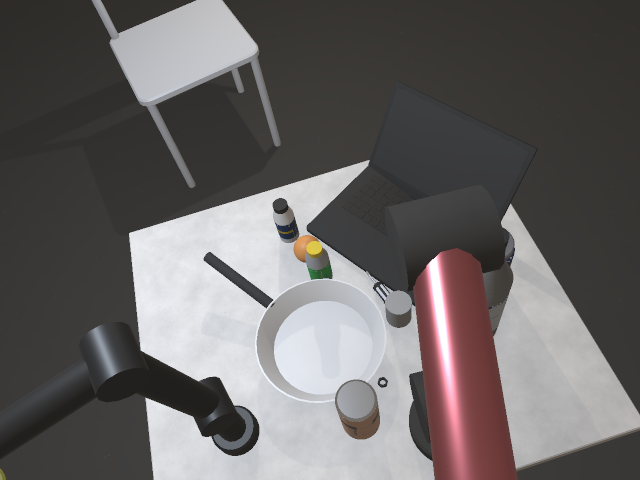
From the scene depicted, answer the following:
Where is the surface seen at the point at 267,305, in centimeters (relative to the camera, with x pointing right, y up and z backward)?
(-10.0, -12.5, -105.4)

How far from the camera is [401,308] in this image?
39.29 inches

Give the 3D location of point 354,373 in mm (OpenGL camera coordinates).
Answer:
(62, -241, -1000)

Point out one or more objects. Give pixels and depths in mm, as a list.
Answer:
- can (358, 409): 847 mm
- cylinder (398, 309): 998 mm

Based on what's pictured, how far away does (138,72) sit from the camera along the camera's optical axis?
6.158 feet

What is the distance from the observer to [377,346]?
1004mm

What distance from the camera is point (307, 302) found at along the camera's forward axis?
3.567 feet

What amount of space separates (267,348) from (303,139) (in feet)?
4.441

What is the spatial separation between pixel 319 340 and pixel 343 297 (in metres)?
0.095

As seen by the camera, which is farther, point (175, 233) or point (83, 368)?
point (175, 233)

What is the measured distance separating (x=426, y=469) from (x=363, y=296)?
0.315m

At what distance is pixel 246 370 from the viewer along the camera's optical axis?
103.5cm

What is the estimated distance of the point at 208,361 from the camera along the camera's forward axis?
1.054 m

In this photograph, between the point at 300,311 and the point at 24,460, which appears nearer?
the point at 300,311

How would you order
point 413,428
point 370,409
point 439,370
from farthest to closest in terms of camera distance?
point 413,428, point 370,409, point 439,370

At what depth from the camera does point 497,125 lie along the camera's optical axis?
7.046 ft

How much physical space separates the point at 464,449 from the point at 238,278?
0.645 meters

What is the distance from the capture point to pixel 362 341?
3.384ft
